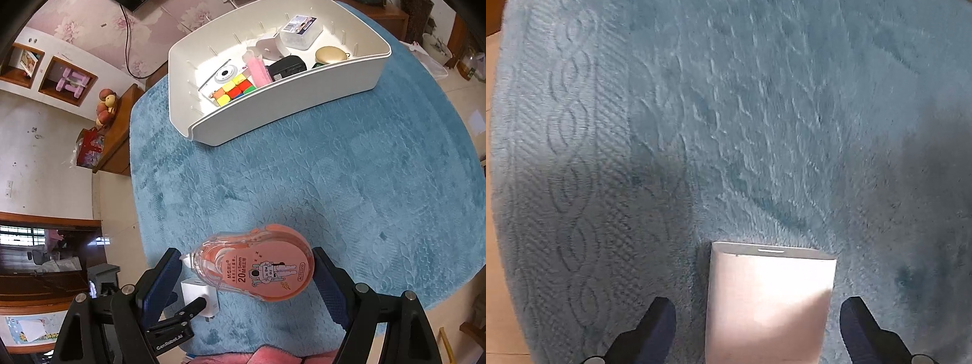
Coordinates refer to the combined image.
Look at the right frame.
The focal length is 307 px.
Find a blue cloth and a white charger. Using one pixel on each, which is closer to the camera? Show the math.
Blue cloth: at (754, 115), depth: about 14.7 cm
White charger: at (768, 312), depth: about 11.6 cm
Depths: 11.6 < 14.7
Closer to the camera: white charger
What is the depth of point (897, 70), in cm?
16.2
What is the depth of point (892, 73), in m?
0.162
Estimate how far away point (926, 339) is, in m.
0.181
